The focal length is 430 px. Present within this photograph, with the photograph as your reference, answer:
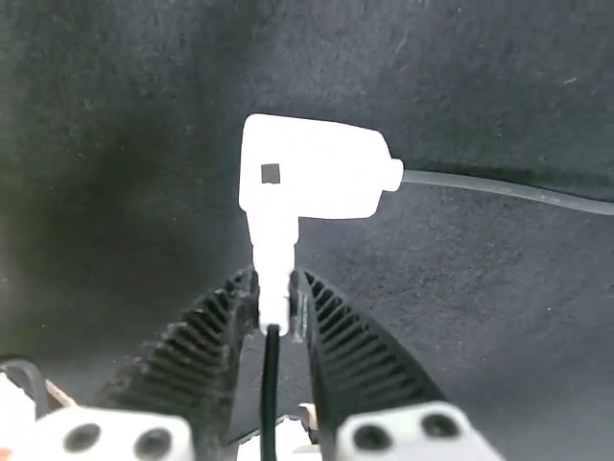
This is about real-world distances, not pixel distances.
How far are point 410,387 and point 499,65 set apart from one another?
10.4cm

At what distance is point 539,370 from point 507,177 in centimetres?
12.2

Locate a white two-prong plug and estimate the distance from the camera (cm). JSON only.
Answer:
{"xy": [273, 279], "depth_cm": 13.2}

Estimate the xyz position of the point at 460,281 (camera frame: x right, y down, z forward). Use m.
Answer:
(0.070, 0.026, 0.193)

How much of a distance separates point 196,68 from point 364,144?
60 mm

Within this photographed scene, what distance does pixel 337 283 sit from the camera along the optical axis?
19.7cm

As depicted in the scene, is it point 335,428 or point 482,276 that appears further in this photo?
point 482,276

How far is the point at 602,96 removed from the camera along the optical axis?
0.141 m

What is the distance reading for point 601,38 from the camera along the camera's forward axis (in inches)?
5.15

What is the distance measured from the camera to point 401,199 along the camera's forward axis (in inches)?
6.65

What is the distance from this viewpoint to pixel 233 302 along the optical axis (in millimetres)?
115

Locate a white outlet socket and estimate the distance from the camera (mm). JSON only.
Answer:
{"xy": [312, 177], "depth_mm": 143}

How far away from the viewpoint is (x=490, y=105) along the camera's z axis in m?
0.145

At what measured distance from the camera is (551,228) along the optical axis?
0.174 meters

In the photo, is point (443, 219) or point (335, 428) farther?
point (443, 219)

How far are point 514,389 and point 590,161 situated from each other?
5.40 inches

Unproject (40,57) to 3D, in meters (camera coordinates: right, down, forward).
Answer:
(-0.084, -0.054, 0.141)

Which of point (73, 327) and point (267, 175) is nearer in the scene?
point (267, 175)

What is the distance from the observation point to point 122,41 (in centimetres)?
13.8
